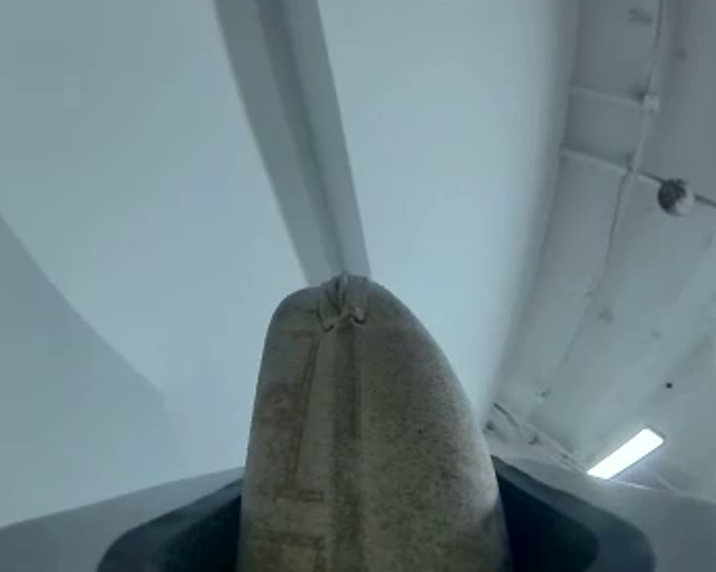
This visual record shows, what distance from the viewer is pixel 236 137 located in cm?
75.0

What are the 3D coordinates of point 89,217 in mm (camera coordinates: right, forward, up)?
(-622, 595, 166)

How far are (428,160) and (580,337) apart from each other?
2.64 metres

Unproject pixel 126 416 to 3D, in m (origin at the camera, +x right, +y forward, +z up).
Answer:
(-0.753, 0.831, -0.411)

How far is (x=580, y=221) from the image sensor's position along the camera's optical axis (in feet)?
6.50

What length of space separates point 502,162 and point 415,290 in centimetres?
75.4

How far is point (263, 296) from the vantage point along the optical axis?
1023 mm

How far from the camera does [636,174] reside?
149.1cm

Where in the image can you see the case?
(372, 546)

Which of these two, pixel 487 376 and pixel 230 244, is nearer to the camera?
pixel 230 244

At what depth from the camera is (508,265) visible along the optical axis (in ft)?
6.55

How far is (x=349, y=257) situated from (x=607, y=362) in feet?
9.48

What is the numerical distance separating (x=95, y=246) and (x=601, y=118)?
2476 mm

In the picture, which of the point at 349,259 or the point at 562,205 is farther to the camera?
the point at 562,205

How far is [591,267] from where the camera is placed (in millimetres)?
2091

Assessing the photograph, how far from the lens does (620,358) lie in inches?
91.77

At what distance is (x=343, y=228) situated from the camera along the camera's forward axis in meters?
1.05

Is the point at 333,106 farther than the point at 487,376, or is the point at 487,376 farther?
the point at 487,376
